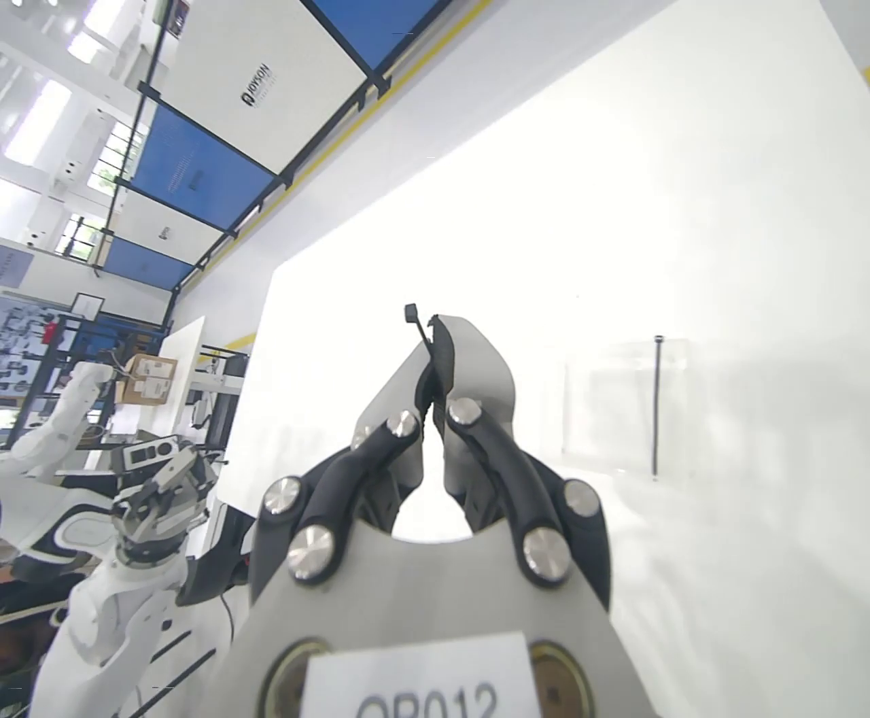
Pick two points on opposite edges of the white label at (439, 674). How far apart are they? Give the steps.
Physical size ≈ 3.3 cm
Edge pixels: (306, 674), (532, 674)
Size in the image = 532 - 306 = 226 px
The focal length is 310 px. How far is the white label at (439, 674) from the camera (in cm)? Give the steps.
Distance = focal length * physical size / size in the image = 310 * 3.3 / 226 = 4.5 cm
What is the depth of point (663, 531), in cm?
20.9
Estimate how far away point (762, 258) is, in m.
0.217
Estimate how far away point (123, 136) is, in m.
3.398
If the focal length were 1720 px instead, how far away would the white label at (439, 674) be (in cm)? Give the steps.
Distance = focal length * physical size / size in the image = 1720 * 3.3 / 226 = 25.1 cm
